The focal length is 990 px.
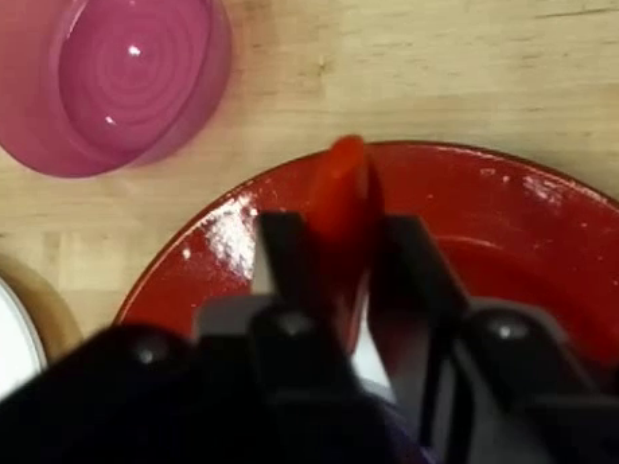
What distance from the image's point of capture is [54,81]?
44.0 cm

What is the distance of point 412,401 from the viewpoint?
0.158 metres

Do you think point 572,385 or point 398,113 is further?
point 398,113

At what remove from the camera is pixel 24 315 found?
1.431 ft

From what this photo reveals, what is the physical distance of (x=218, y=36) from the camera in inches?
15.38

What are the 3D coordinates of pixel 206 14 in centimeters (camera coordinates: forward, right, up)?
(42.3, -4.5, 9.5)

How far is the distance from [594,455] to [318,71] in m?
0.320

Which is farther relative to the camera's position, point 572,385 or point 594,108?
point 594,108

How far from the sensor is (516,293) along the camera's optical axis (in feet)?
1.190

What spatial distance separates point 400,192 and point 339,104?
0.178 feet

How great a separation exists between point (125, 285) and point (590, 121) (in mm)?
202

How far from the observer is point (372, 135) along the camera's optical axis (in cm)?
39.8

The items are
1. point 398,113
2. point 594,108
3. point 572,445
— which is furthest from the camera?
point 398,113

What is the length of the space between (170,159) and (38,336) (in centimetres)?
10.5

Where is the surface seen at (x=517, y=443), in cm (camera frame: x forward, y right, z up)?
(11.5, 2.2, -2.3)

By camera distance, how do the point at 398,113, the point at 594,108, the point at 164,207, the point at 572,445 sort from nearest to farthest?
the point at 572,445, the point at 594,108, the point at 398,113, the point at 164,207

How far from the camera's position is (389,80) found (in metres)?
0.397

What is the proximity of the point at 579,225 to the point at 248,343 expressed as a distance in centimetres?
24.5

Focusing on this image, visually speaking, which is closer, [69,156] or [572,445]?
[572,445]

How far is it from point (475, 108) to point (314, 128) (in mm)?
65

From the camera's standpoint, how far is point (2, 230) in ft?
1.515

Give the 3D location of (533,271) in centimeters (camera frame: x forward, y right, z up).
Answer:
(35.9, 7.6, -1.3)

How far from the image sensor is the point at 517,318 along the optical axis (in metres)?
0.136
